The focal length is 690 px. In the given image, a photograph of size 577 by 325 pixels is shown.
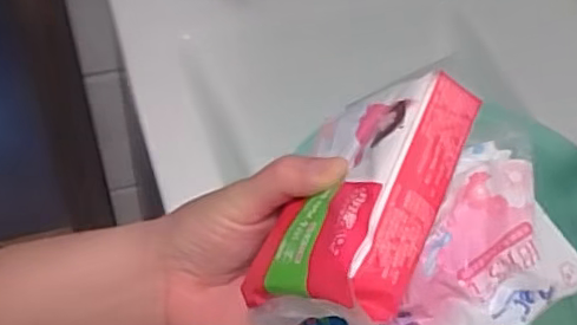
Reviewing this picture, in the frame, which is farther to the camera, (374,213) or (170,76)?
(170,76)

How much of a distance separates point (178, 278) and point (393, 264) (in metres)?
0.13

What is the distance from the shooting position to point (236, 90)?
771 mm

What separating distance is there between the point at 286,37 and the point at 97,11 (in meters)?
0.29

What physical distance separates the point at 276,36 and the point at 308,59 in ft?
0.14

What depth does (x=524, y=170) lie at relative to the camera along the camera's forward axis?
28.0cm

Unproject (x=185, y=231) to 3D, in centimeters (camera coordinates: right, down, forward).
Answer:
(-4.9, 3.2, 32.4)

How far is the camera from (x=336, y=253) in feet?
0.80

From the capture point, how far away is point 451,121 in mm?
270

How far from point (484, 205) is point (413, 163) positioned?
0.04 meters

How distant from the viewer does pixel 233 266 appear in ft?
1.06

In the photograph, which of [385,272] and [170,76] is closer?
[385,272]

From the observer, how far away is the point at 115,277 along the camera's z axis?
0.33m

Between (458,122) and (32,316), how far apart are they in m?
0.21

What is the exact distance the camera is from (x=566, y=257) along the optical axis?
282mm

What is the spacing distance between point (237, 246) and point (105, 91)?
760 mm

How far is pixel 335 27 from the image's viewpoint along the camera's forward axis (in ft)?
2.45

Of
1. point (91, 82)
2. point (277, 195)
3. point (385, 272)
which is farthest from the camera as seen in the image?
point (91, 82)

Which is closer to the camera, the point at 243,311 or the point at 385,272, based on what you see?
the point at 385,272

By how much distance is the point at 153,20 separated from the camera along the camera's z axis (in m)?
0.74

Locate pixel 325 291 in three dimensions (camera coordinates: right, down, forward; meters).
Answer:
(0.013, 0.046, 0.247)

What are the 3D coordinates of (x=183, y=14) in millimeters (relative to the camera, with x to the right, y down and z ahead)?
(-114, -159, 743)

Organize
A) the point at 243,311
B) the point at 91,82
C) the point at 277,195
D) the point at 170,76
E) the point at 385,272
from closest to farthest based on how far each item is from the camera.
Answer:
the point at 385,272
the point at 277,195
the point at 243,311
the point at 170,76
the point at 91,82
